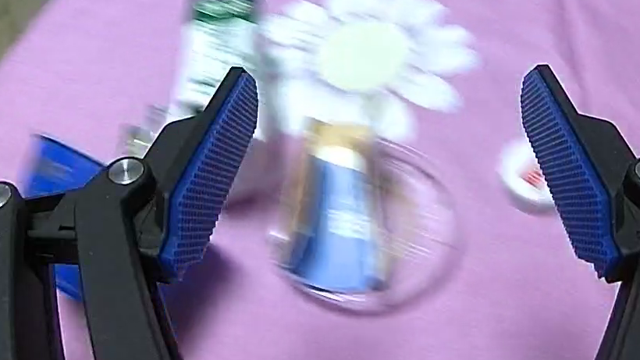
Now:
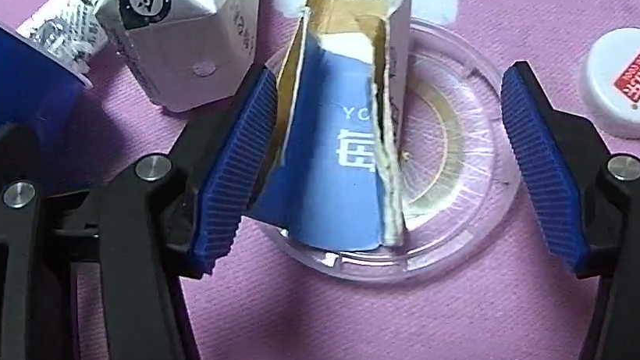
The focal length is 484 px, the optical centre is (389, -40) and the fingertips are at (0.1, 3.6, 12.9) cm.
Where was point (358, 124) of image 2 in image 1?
[348, 208]
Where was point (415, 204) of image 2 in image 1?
[388, 258]
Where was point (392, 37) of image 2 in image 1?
[368, 151]
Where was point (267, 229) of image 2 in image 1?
[283, 278]
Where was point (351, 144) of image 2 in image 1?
[343, 221]
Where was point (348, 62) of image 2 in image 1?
[339, 168]
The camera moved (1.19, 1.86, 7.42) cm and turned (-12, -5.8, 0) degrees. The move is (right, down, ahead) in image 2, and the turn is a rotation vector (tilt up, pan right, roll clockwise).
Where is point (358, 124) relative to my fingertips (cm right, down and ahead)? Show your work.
In image 1: (348, 208)
Lens distortion: large, but it mostly cancels out here
Corrected for the turn = (348, 208) rotated by (12, 5.8, 0) degrees = (399, 90)
Parallax in x = 399 − 358 = 41 px
Pixels from centre = 399 − 389 = 10 px
Depth = (focal length × move right − pixels from centre × move ahead) / parallax = (484 × 1.19 − 10 × 7.42) / 41 = (575.96 − 74.2) / 41 = 501.76 / 41 = 12.2 cm
Right of the camera ≈ -0.8 cm
Down from the camera ≈ 4.3 cm
Offset = (right, down, depth) − fingertips = (-0.8, 4.3, 12.2) − (0.1, 3.6, 12.9) = (-0.9, 0.7, -0.7) cm
Would closing now pinch that exact spot? yes
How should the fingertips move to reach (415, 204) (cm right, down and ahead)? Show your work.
In image 1: (388, 258)
Lens distortion: too large to triangulate
Estimated depth ≈ 13.1 cm
Right of the camera ≈ 0.8 cm
Down from the camera ≈ 7.3 cm
Offset = (right, down, depth) − fingertips = (0.8, 7.3, 13.1) − (0.1, 3.6, 12.9) = (0.7, 3.7, 0.2) cm
Would closing now pinch that exact spot? no
